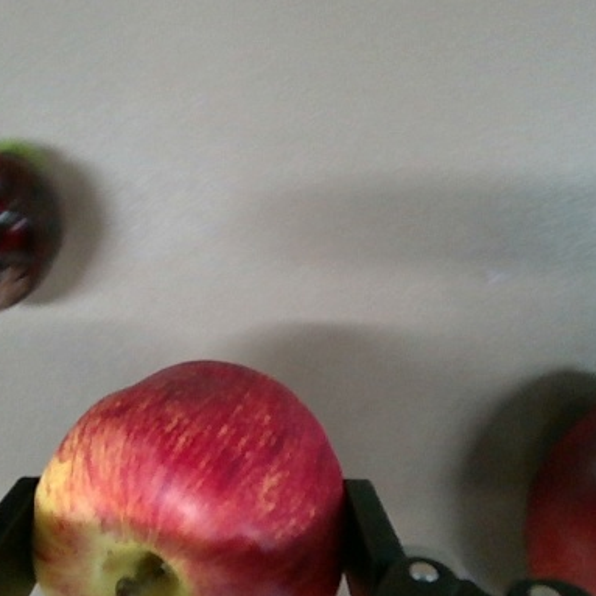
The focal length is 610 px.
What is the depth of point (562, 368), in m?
0.222
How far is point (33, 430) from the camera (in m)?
0.249
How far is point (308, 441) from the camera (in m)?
0.129
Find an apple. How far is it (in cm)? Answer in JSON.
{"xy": [190, 497], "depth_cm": 11.3}
